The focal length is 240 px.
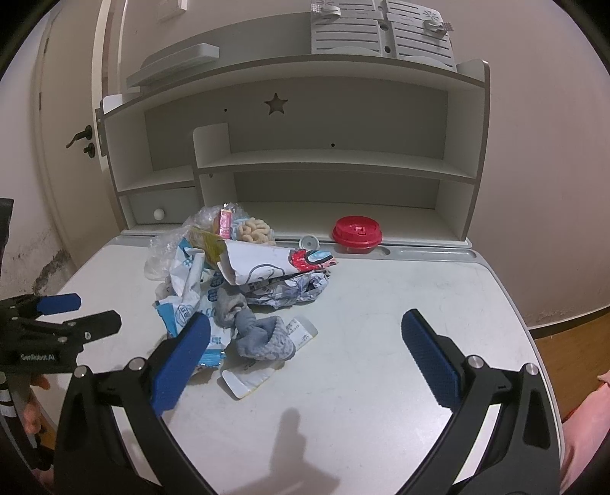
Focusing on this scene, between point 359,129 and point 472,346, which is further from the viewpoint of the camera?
point 359,129

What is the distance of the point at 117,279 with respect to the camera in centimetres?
30.2

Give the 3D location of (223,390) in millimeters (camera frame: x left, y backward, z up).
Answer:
(73, -177, -125)

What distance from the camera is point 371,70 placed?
0.293 meters

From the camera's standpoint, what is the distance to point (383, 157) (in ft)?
1.295

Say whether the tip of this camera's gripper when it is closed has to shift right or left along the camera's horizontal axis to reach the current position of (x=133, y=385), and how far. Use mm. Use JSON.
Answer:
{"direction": "left", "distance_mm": 54}

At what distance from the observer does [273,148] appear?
0.473 metres

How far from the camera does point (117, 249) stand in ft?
1.252

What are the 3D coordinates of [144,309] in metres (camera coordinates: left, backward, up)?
(0.215, -0.255, -0.076)

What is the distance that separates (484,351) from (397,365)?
0.373 ft

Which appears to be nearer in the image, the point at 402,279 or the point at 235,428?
the point at 235,428

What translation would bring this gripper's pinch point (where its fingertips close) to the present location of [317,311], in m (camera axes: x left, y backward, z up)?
(-0.014, -0.133, -0.031)

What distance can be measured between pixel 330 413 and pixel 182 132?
60.5 cm

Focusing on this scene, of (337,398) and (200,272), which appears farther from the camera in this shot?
(200,272)

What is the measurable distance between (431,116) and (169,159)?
0.630m

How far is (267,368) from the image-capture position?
0.200 m

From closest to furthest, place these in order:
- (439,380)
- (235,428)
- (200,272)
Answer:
(439,380) → (235,428) → (200,272)

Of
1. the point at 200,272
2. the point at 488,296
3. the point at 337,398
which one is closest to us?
the point at 337,398

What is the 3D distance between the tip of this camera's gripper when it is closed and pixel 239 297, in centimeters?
9.5

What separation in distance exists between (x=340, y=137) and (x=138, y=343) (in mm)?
501

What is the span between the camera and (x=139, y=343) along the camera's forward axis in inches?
8.19

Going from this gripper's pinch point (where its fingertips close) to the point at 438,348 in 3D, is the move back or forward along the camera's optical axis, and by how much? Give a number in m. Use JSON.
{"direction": "back", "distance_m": 0.057}

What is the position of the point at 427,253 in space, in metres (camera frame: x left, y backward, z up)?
(-0.205, -0.354, -0.001)

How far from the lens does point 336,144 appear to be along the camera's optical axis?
1.496ft

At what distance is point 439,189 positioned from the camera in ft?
1.558

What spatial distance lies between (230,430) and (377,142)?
0.530 m

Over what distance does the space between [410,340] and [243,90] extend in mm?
523
